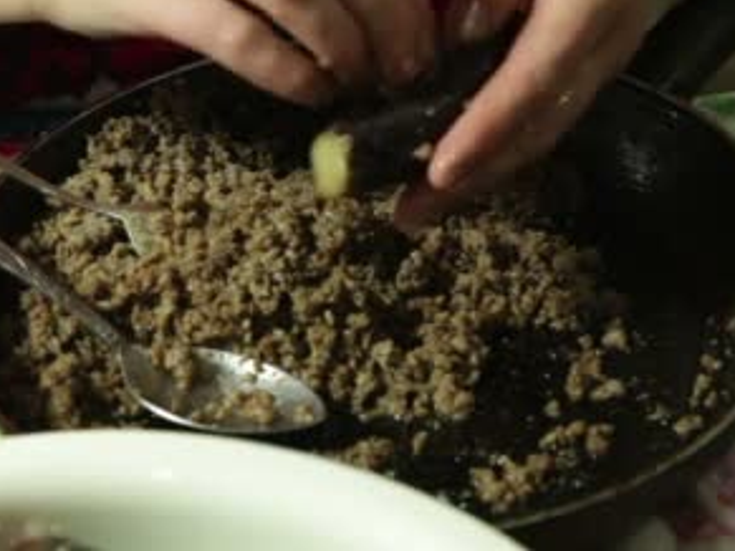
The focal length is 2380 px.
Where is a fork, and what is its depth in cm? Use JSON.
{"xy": [8, 168], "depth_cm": 77.7}
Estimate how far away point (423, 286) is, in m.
0.756
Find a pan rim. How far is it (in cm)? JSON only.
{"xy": [513, 521], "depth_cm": 62.3}
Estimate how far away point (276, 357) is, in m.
0.726
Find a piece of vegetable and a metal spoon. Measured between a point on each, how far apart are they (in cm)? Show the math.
Piece of vegetable: pixel (402, 122), depth ≈ 73.5 cm
Metal spoon: pixel (132, 357), depth ≈ 71.8 cm
Difference in the image plane ≈ 10.8 cm
Depth difference = 73.5 − 71.8 = 1.7 cm
Total distance = √(difference in the image plane² + depth difference²) = √(10.8² + 1.7²) = 10.9 cm
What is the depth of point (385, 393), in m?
0.717
